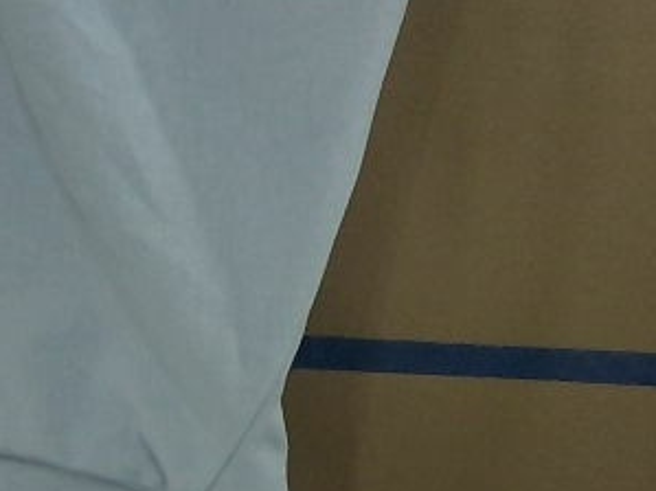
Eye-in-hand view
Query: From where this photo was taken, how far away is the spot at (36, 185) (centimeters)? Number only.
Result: 30.2
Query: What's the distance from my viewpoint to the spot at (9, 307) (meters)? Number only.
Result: 0.302
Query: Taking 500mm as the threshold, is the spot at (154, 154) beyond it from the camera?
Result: No.
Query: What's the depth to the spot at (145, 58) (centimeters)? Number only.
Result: 30.0
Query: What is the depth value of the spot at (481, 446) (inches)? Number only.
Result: 11.6
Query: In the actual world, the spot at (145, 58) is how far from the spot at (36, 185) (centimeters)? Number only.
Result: 4.9
